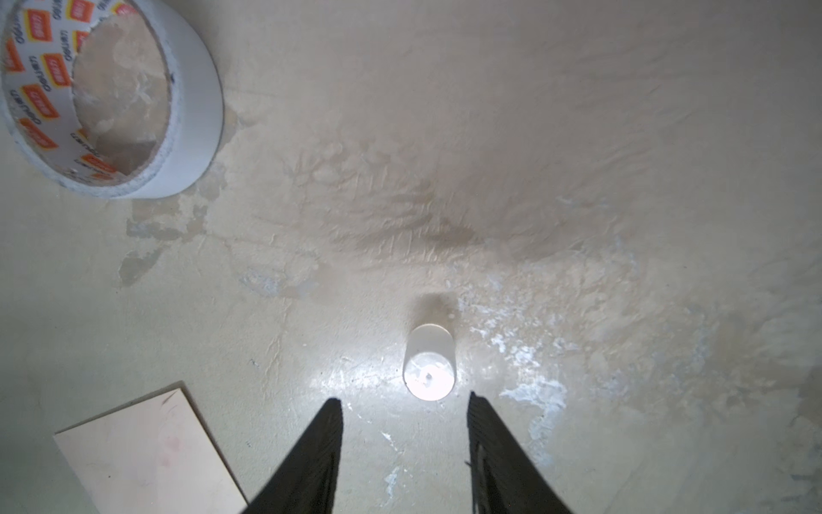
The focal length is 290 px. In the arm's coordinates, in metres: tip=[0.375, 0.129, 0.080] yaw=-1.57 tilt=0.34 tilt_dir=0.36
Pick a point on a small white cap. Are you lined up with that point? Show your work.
Small white cap: at (429, 367)
Going straight down, the gripper lands at: (413, 358)
Error right in the picture ≈ 0.007 m
Error up in the picture ≈ -0.004 m
Picture right, in the arm's axes = (cos(yaw), sin(yaw)) = (cos(-1.57), sin(-1.57)) = (0.001, -1.000)
Picture up, in the arm's axes = (-sin(yaw), cos(yaw)) = (1.000, 0.001)
Move = error right × picture right + error up × picture up = 0.007 × (0.001, -1.000) + (-0.004) × (1.000, 0.001) = (-0.004, -0.007) m
Target = tip + move = (0.375, 0.129) + (-0.004, -0.007) = (0.371, 0.122) m
Distance to move = √((-0.004)² + (-0.007)²) = 0.008 m
Lined up (within 0.02 m)? 0.008 < 0.02, so yes
